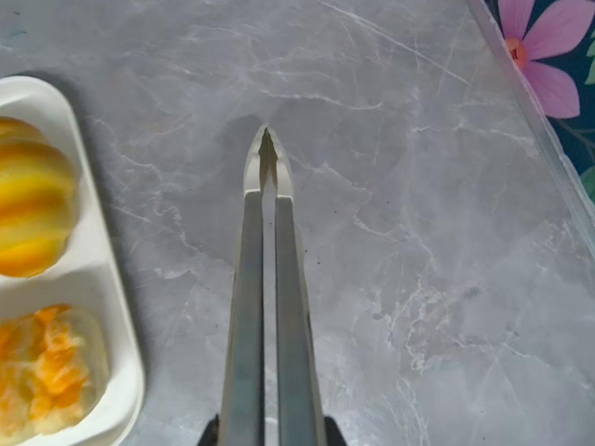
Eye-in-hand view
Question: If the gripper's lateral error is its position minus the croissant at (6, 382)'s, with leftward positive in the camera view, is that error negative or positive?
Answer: Negative

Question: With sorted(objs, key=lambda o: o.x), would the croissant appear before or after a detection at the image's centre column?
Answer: Before

